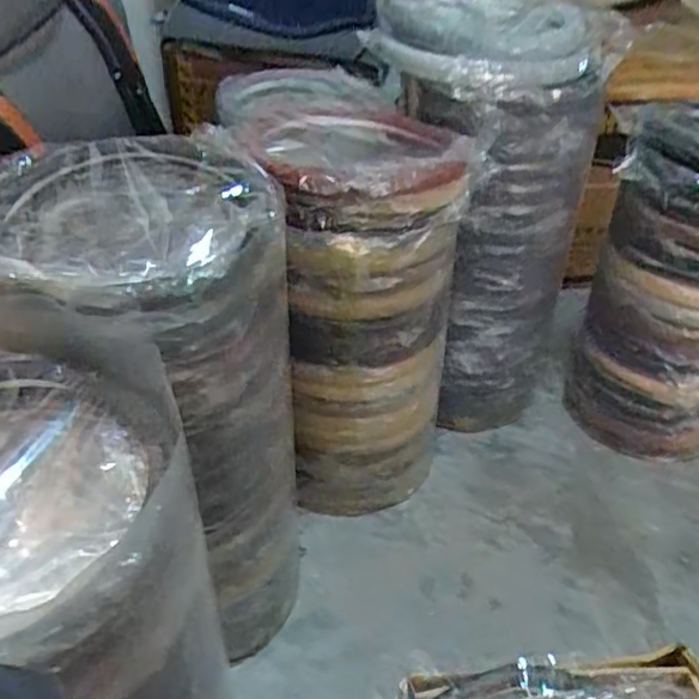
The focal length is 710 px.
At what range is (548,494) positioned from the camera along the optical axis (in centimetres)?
149.0

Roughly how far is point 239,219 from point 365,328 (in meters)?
0.400

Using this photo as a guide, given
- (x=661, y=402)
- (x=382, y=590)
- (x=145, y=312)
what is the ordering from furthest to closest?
(x=661, y=402), (x=382, y=590), (x=145, y=312)

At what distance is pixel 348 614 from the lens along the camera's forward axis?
1.322 m

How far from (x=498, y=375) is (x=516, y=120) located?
0.575 m

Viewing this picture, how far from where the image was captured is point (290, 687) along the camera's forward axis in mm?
1221

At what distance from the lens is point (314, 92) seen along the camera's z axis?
1.687m

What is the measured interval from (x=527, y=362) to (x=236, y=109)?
2.907 feet

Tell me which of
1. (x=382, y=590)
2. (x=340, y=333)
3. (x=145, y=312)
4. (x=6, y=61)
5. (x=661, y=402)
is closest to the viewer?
(x=145, y=312)

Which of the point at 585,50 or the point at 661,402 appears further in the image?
the point at 661,402

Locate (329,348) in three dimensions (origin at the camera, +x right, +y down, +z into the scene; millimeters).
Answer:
(-34, -1, 1229)

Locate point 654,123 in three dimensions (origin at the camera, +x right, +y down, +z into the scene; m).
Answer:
(0.563, -0.417, 1.318)

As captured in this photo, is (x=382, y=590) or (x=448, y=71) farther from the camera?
(x=382, y=590)

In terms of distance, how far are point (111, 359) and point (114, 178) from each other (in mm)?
400

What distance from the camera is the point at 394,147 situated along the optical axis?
1216 mm

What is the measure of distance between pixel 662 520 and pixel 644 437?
0.194 metres

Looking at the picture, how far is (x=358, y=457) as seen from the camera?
4.567ft

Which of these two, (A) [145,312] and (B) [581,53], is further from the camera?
(B) [581,53]

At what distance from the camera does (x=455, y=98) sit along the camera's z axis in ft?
3.665

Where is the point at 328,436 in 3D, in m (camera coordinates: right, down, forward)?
(-0.039, 0.161, 1.328)

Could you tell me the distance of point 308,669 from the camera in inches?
48.99

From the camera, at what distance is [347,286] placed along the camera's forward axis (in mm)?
1143

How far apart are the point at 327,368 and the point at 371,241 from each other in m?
0.272
